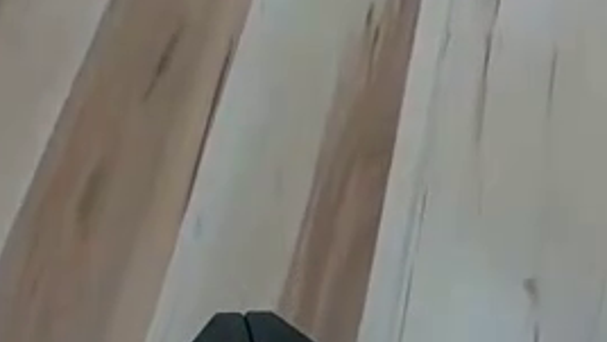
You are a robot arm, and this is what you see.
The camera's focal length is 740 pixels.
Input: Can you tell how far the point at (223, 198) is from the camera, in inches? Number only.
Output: 6.7
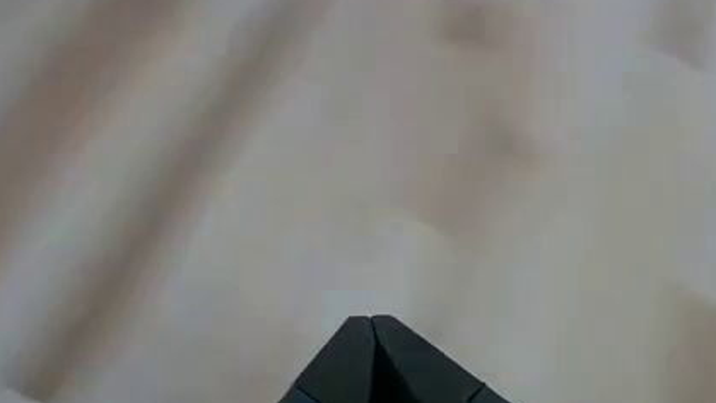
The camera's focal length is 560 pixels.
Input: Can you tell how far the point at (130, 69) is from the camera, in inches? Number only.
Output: 8.7
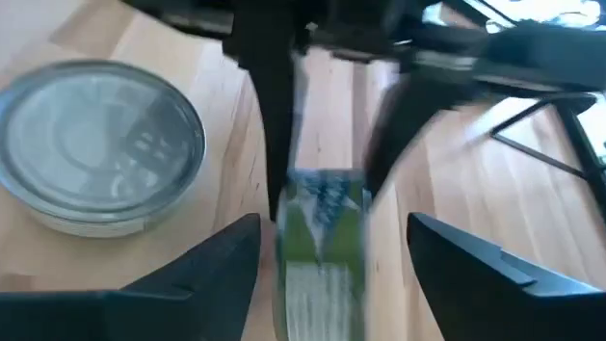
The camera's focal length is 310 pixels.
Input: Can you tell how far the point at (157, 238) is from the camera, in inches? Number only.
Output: 6.5
